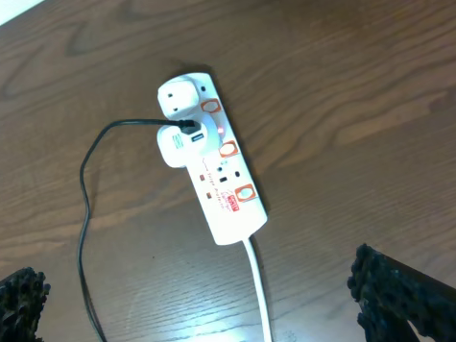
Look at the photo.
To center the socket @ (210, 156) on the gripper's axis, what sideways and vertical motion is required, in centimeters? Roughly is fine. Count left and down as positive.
(-3, 7)
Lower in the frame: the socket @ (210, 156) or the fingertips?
the fingertips
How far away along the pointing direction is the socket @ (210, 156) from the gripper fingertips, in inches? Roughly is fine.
10
